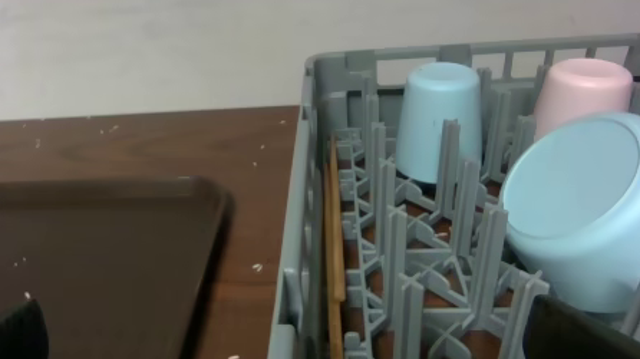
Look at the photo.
Input: How far must the jaws travel forward to reach the level of the light-blue cup near (x=439, y=119)? Reply in plain English.
Output: I'd say 27.4 cm.
Input: Advance the TCP 40 cm along its approach direction: would it remain short of the large brown serving tray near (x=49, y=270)?
Output: Nope
Input: How far left/right must the TCP travel to sit in line with the upturned bowl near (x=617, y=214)? Reply in plain English.
Output: 15.8 cm right, more or less.
Input: Is the pale cup near (x=584, y=91) on the left or right of the gripper as seen in the photo? Reply in plain English.
Output: It's right for the pale cup near (x=584, y=91).
Input: Looking at the image, how far left or right of the fingertips is the large brown serving tray? Reply in plain English.
Output: Roughly 19.3 cm left.
